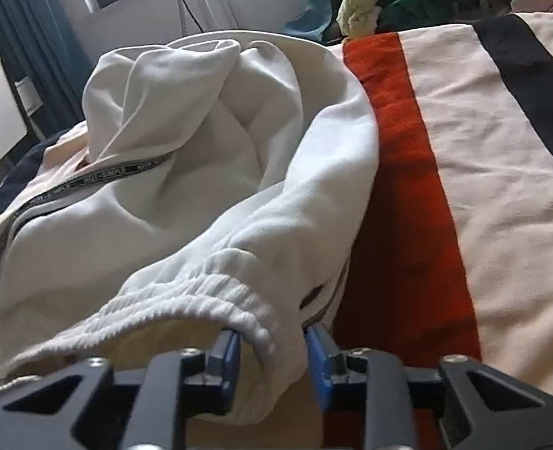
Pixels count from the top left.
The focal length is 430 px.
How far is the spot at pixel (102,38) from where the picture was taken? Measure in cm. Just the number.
172.6
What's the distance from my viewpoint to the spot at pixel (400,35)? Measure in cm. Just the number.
58.7
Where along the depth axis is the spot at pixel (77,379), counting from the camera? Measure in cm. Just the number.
7.9
